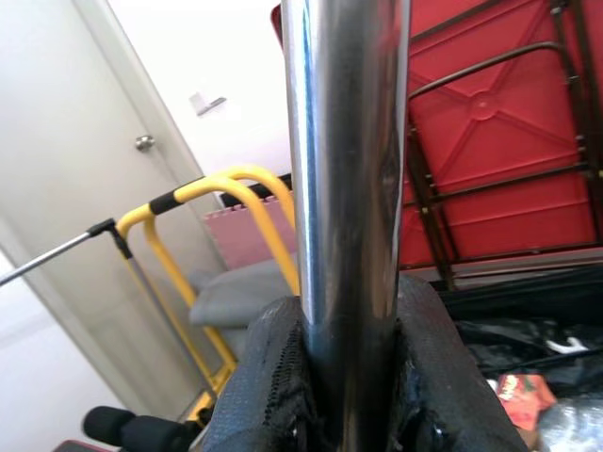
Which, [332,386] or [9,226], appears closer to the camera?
[332,386]

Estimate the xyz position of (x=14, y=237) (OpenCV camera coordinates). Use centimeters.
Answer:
(-76.9, 4.1, 101.3)

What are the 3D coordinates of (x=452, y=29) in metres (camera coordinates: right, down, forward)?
(0.348, -0.447, 0.883)

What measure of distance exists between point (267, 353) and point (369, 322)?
1.8cm

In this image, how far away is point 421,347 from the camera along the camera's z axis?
2.61 inches

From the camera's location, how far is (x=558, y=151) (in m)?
0.900

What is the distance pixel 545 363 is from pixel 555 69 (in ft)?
2.042

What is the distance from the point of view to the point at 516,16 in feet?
2.712

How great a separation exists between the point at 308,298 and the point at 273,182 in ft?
2.992

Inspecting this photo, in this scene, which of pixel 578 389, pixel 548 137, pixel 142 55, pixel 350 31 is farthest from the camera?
pixel 142 55

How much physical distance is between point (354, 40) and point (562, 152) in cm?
104.1

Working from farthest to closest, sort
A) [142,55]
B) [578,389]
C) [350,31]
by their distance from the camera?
[142,55] → [578,389] → [350,31]

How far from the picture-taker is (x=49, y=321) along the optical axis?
102.6 cm

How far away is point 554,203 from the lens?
3.132 feet

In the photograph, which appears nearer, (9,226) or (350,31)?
(350,31)

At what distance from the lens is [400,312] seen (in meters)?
0.073

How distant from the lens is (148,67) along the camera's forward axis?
1.411 metres

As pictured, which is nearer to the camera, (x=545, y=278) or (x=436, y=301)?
(x=436, y=301)

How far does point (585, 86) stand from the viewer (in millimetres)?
805

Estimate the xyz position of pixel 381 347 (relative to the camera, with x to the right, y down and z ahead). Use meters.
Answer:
(0.014, 0.022, 0.068)

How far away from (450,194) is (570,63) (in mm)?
392

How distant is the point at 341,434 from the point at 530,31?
3.303 ft

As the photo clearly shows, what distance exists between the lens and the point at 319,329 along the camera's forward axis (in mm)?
67
